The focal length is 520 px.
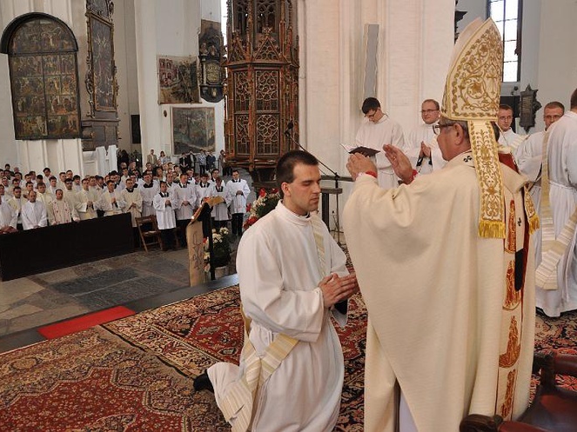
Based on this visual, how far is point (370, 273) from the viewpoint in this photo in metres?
2.24

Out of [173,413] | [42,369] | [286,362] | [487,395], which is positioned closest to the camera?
[487,395]

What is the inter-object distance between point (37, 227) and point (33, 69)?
7.27 m

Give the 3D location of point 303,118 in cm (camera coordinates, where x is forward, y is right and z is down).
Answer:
(990, 28, -186)

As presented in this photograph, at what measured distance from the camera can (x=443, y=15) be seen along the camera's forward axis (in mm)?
9149

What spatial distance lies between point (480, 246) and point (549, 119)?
4527 mm

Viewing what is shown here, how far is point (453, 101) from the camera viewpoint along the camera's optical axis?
7.20 feet

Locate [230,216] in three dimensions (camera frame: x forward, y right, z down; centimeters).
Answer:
(1354, -153, 2)

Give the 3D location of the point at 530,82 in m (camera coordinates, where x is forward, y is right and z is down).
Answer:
(17.63, 8.17, -4.53)

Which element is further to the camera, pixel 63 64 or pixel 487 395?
pixel 63 64

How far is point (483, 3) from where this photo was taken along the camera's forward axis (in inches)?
808

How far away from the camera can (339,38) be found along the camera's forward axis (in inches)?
370

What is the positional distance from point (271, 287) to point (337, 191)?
4.98 meters

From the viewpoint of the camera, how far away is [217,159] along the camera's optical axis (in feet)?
81.5

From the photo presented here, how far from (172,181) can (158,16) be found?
12094 mm

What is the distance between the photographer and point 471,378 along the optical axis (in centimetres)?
220

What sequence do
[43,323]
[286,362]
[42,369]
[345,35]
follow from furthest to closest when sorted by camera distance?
[345,35], [43,323], [42,369], [286,362]

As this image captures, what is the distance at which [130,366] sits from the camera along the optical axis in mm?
4544

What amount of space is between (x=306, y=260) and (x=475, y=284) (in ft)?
3.79

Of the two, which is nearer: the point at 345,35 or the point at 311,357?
the point at 311,357

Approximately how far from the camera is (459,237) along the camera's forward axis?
2084 mm

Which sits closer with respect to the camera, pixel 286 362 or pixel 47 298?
pixel 286 362

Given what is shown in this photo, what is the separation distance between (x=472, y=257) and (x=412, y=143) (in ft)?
18.7
